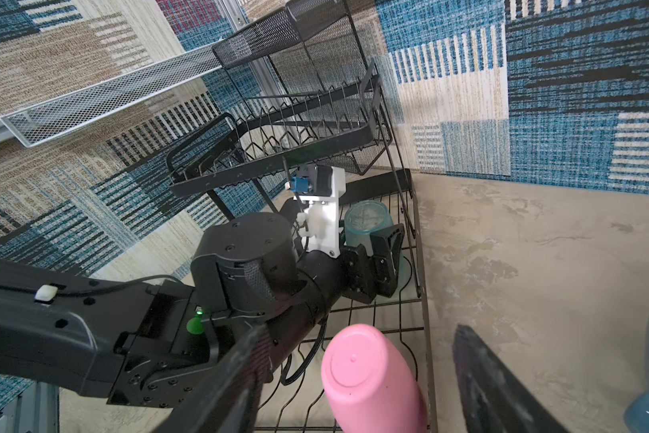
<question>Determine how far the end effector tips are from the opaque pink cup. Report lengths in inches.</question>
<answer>5.6 inches</answer>
